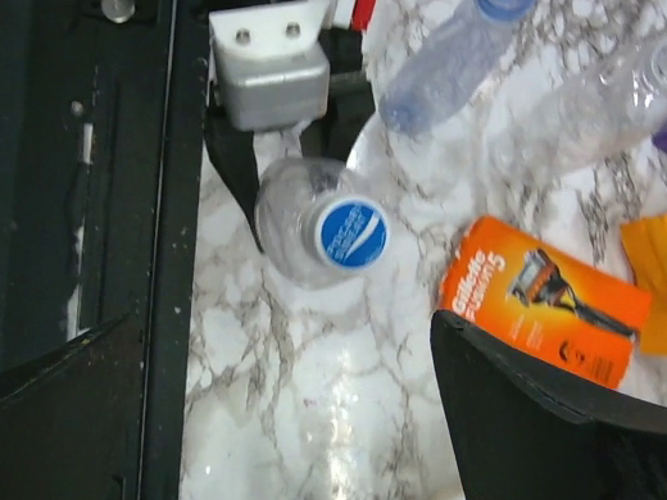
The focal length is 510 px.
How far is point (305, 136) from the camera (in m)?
0.327
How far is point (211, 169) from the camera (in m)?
0.458
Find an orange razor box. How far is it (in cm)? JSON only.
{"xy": [562, 312], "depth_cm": 44.9}
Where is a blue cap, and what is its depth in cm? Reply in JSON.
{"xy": [350, 228], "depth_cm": 18.1}
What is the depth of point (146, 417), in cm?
45.1
